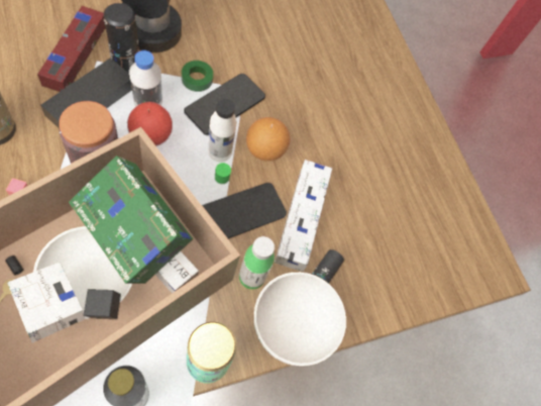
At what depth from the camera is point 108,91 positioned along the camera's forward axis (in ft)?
3.19

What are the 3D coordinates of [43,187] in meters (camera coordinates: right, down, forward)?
(-0.329, -0.023, 0.793)

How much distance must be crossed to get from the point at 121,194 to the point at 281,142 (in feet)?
0.97

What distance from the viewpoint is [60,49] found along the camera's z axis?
99.3cm

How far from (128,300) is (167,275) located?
0.250ft

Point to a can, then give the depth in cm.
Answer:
(121,34), 93.7 cm

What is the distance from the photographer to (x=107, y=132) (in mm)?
824

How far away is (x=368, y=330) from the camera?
2.916ft

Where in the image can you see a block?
(102, 304)

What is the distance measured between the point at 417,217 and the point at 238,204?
13.07 inches

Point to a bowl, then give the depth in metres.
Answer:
(300, 319), 0.876 metres

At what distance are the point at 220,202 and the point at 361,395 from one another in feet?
2.87

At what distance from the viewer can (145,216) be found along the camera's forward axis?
77.5 centimetres

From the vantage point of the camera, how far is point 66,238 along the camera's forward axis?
2.781 feet

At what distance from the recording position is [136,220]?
779mm

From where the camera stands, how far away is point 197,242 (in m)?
0.91

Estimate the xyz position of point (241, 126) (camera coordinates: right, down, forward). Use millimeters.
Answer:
(-54, -144, 1023)
